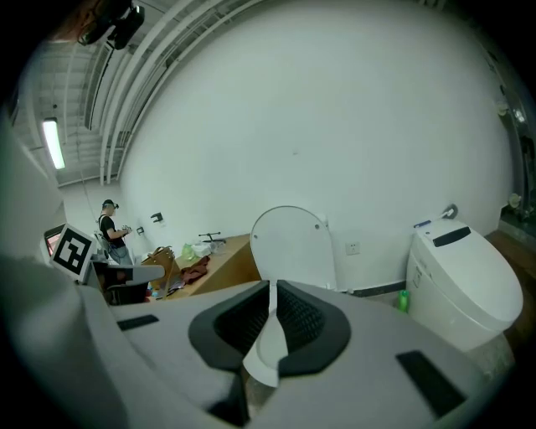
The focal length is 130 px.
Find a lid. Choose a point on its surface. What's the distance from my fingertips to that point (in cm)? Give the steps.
Where the fingertips would meet: at (262, 276), depth ≈ 10.7 cm
Lid: at (291, 241), depth ≈ 52.0 cm
Ahead = object depth - fingertip depth = 52.0 - 10.7 = 41.3 cm
Right of the fingertips ≈ 9.4 cm
Down from the fingertips ≈ 5.0 cm
Distance = sqrt(ahead^2 + right^2 + down^2) = sqrt(41.3^2 + 9.4^2 + 5.0^2) = 42.7 cm
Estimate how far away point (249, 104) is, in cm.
62.1
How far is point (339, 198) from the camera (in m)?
0.62
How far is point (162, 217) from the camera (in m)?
1.30
